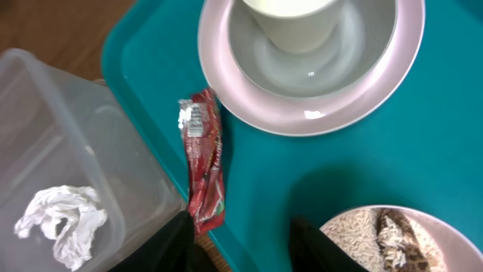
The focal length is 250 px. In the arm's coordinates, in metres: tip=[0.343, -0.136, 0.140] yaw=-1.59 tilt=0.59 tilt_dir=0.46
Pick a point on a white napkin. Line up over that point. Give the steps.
White napkin: pixel (68, 202)
Spot straight below the gripper: (285, 182)
Gap right in the picture ≈ -0.244 m
Gap up in the picture ≈ -0.034 m
Picture right, in the arm's axes = (cos(yaw), sin(yaw)) = (cos(-1.59), sin(-1.59)) = (-0.019, -1.000)
Picture up, in the arm's axes = (-sin(yaw), cos(yaw)) = (1.000, -0.019)
Move = gap right * picture right + gap up * picture up = -0.244 * (-0.019, -1.000) + (-0.034) * (1.000, -0.019) = (-0.029, 0.245) m
Target = tip + move = (0.343, -0.136) + (-0.029, 0.245) = (0.314, 0.109) m
Length of the move = sqrt((-0.029)^2 + 0.245^2) = 0.247 m
Lined up already (within 0.02 m)? 0.247 >= 0.02, so no
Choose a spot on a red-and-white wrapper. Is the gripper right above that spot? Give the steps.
Red-and-white wrapper: pixel (200, 121)
Spot straight below the gripper: (285, 182)
Gap right in the picture ≈ -0.074 m
Gap up in the picture ≈ 0.055 m
Picture right, in the arm's axes = (cos(yaw), sin(yaw)) = (cos(-1.59), sin(-1.59)) = (-0.019, -1.000)
Picture up, in the arm's axes = (-sin(yaw), cos(yaw)) = (1.000, -0.019)
Move = gap right * picture right + gap up * picture up = -0.074 * (-0.019, -1.000) + 0.055 * (1.000, -0.019) = (0.056, 0.073) m
Target = tip + move = (0.343, -0.136) + (0.056, 0.073) = (0.399, -0.063) m
Length of the move = sqrt(0.056^2 + 0.073^2) = 0.092 m
Lined up (within 0.02 m)? 0.092 >= 0.02, so no
